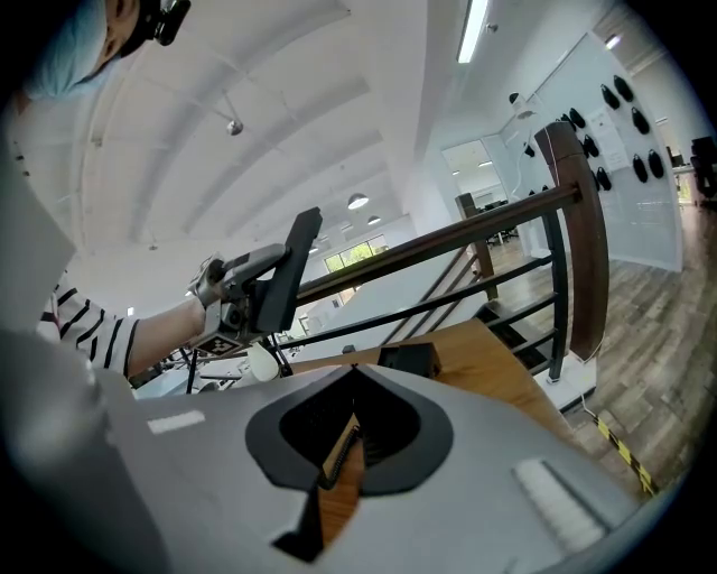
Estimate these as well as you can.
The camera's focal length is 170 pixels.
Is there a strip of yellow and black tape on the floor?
Yes, there is.
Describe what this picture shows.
A fisheye view from a gripper shows a bright indoor space with a white ceiling, a dark railing, a wooden surface, and a masked person in a striped sleeve at the left.
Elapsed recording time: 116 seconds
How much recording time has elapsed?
116 seconds
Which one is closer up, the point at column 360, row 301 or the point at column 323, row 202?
the point at column 360, row 301
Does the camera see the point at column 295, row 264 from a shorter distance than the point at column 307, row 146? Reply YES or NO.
YES
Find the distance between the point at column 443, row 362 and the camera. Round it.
~0.4m
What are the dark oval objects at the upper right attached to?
A white wall or panel.
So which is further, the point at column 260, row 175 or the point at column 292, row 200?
the point at column 292, row 200
